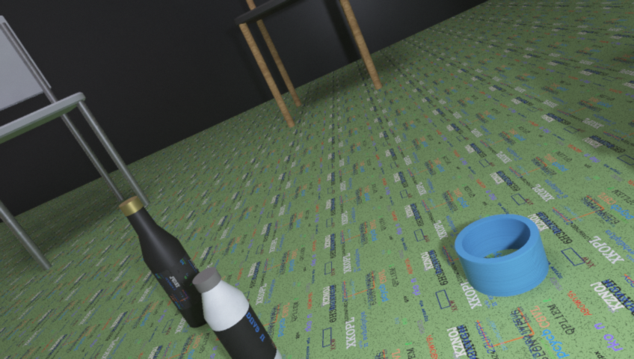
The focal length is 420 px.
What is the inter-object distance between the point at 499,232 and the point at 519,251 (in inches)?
3.07

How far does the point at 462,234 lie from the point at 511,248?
6.9 cm

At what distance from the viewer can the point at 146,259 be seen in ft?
2.132

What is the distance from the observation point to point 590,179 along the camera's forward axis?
0.590 m

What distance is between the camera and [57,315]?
1.008 metres

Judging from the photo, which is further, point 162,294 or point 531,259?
point 162,294

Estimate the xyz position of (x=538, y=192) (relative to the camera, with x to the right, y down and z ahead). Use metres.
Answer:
(0.322, 0.019, 0.615)

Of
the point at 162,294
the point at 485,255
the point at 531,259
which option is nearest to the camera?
the point at 531,259

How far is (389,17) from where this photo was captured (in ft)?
8.173

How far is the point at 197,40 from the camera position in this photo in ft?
8.462

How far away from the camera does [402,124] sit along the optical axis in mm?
1150

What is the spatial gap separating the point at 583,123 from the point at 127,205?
761mm

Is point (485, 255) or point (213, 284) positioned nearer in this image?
point (213, 284)

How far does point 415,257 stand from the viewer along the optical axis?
0.605m

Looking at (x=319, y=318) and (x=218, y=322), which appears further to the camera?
(x=319, y=318)

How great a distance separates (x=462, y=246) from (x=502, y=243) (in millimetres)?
68

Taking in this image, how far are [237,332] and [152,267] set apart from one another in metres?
0.231

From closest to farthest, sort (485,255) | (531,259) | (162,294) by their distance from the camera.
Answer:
(531,259), (485,255), (162,294)

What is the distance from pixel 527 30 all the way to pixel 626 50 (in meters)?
0.576

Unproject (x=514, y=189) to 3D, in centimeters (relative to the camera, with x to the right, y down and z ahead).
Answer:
(30.2, 1.5, 64.8)

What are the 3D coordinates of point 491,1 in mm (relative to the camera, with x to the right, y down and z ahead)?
(977, -998, 2372)

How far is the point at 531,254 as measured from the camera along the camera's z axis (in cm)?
45.4

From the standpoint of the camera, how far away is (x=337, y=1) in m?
2.467
